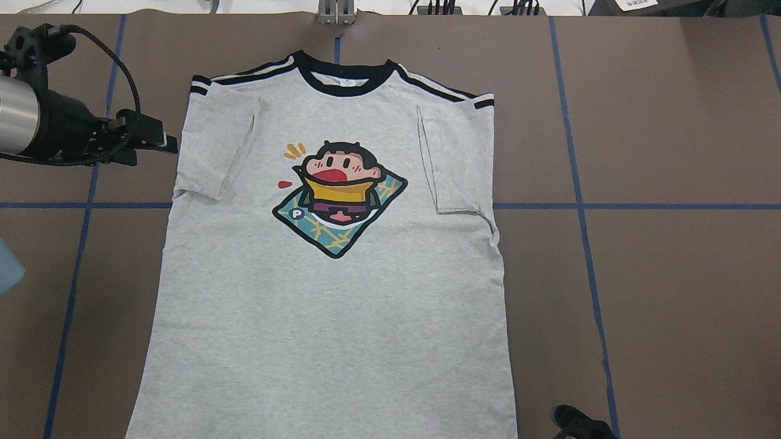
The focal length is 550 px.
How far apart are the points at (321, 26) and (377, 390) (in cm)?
67.6
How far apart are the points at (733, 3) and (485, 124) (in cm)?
67.7
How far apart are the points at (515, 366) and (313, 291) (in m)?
0.321
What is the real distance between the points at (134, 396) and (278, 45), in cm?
66.4
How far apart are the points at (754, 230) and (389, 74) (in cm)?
65.6
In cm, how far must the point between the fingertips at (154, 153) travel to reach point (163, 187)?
18.8
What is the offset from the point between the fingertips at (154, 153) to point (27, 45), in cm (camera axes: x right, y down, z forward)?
-7.8, -8.0, -15.1
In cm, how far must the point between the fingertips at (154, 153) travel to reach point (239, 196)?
19.4
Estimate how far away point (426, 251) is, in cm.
86.9
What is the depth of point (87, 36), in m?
1.021
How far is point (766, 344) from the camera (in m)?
0.827
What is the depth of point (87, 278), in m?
0.850
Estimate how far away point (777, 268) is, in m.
0.867
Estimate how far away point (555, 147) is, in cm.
94.2
